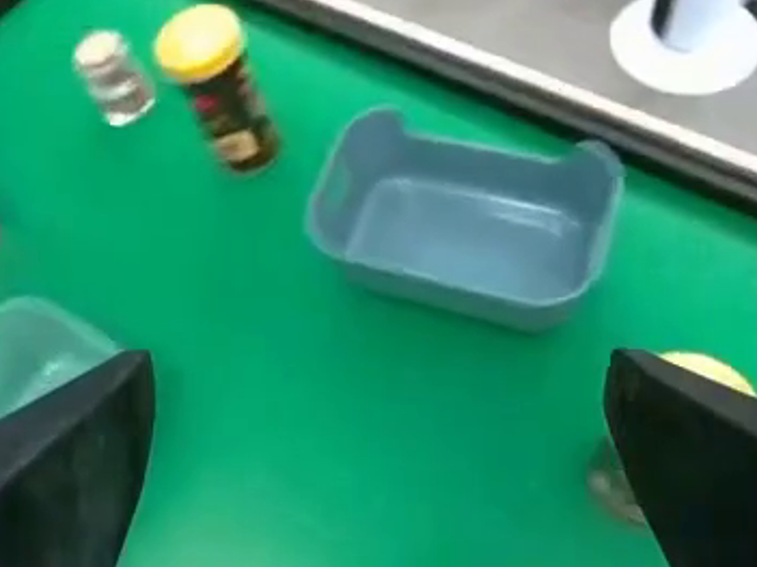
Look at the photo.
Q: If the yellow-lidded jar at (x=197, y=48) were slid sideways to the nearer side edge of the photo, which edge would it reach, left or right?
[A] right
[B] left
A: [B]
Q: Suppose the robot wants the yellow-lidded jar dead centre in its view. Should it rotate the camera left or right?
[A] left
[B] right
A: [A]
